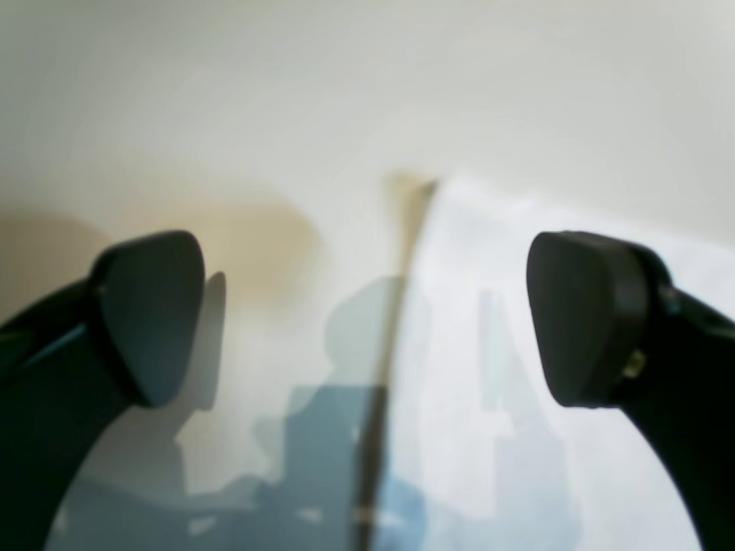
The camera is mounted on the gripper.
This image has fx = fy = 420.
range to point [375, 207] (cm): 17
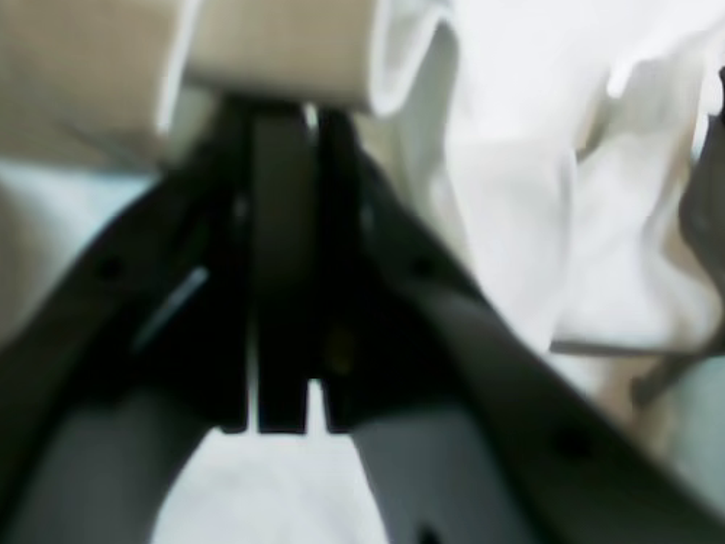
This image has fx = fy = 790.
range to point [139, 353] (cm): 8
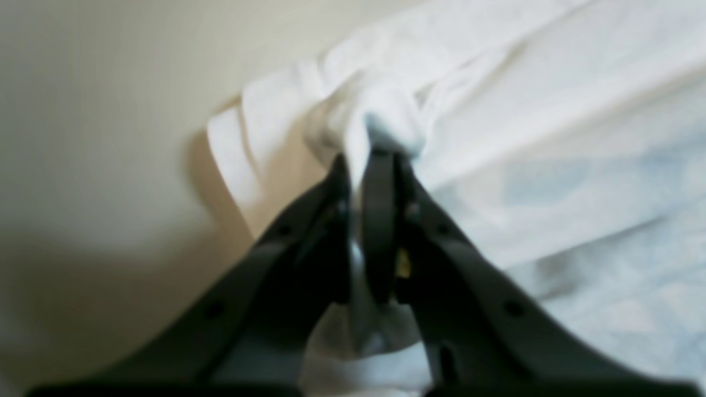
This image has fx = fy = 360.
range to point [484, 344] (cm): 6
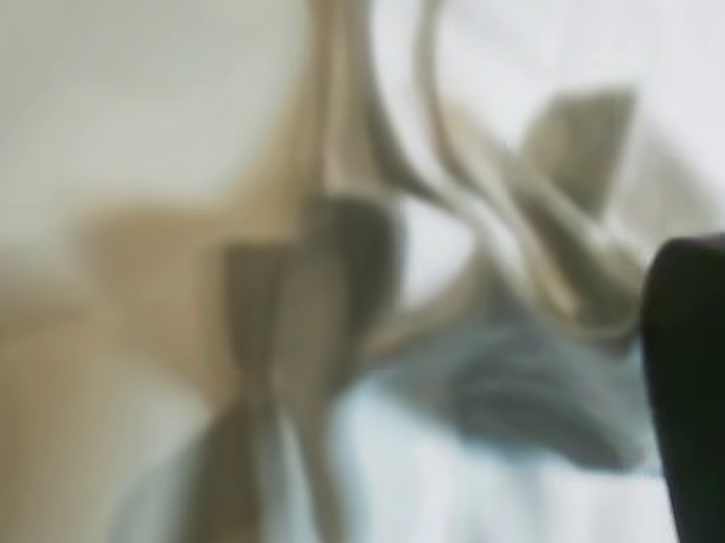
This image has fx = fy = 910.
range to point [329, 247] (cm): 16
